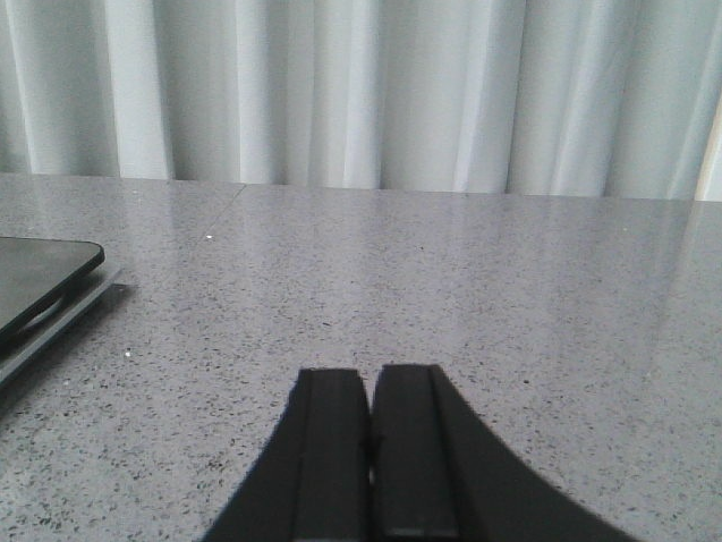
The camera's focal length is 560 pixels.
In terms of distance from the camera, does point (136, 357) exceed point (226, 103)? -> No.
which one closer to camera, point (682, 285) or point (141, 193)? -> Point (682, 285).
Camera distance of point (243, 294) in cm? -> 40.0 cm.
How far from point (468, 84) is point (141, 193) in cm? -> 39.6 cm.
